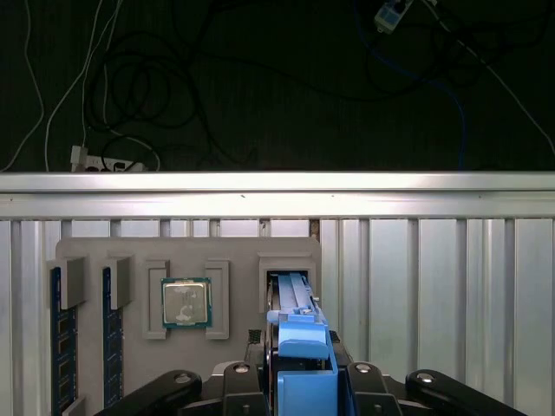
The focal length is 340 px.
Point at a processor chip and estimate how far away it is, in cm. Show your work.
Location: (186, 296)
Edge pixels: (162, 303), (210, 301)
Span in pixels = sqrt((210 - 162)^2 + (303 - 301)^2) = 48 px
Actual span ≈ 3.6 cm
Depth = focal length * actual span / span in pixels = 340 * 3.6 / 48 = 25.5 cm
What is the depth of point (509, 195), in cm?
27.8
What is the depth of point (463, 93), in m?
1.12
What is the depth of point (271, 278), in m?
0.24
